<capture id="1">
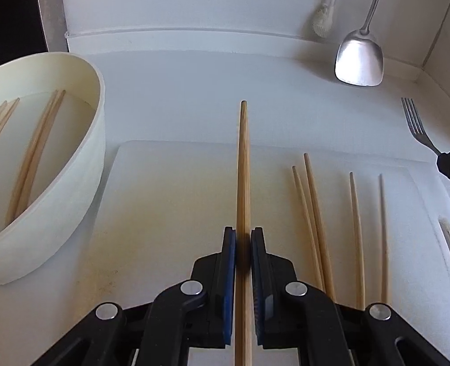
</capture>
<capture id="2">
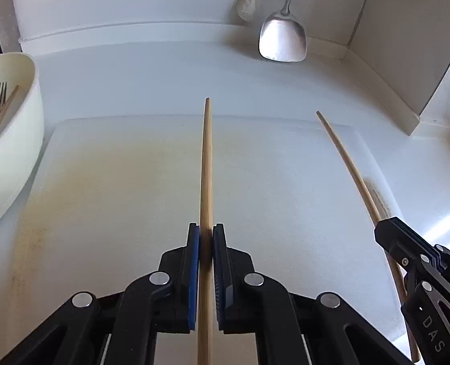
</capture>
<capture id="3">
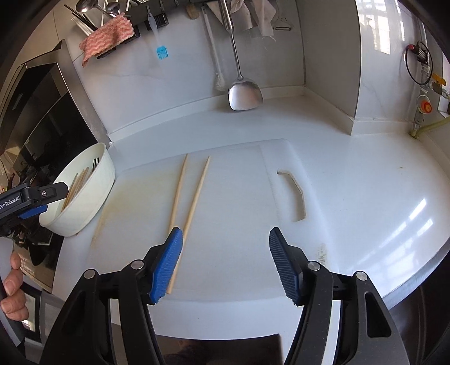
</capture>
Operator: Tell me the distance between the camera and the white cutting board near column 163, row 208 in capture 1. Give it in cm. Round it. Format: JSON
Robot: {"result_cm": 23}
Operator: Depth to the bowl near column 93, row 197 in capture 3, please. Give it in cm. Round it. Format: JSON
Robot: {"result_cm": 28}
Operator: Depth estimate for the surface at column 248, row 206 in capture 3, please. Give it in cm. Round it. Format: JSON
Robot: {"result_cm": 24}
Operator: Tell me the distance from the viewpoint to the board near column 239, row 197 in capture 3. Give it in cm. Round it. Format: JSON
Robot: {"result_cm": 25}
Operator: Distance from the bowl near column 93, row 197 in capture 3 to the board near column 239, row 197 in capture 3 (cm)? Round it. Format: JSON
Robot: {"result_cm": 30}
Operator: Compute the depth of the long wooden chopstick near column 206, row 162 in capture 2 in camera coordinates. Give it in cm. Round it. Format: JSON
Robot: {"result_cm": 16}
